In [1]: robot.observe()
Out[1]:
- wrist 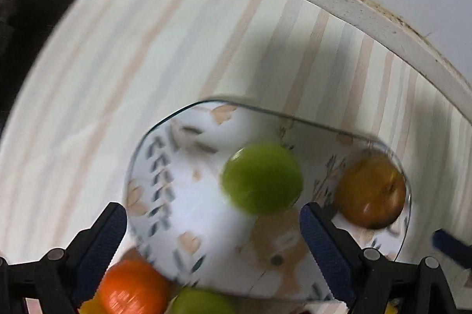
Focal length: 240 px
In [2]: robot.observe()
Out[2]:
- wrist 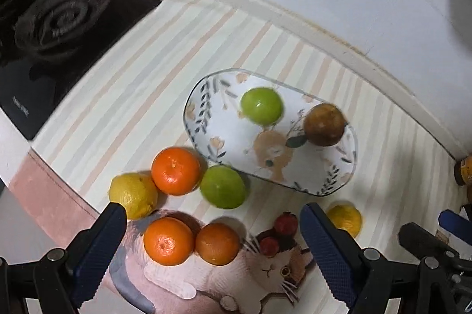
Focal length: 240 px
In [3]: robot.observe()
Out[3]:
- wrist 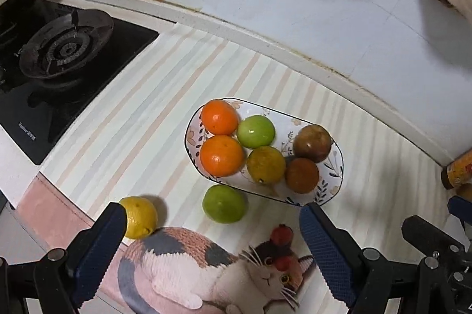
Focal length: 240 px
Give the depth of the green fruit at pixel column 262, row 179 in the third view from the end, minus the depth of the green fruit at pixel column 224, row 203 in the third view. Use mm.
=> -155 mm
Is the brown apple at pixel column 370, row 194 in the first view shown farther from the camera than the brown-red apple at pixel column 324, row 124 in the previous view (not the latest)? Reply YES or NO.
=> NO
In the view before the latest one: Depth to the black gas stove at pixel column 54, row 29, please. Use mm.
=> 399 mm
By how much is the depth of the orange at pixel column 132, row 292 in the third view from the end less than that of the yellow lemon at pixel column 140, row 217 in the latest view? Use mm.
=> 129 mm
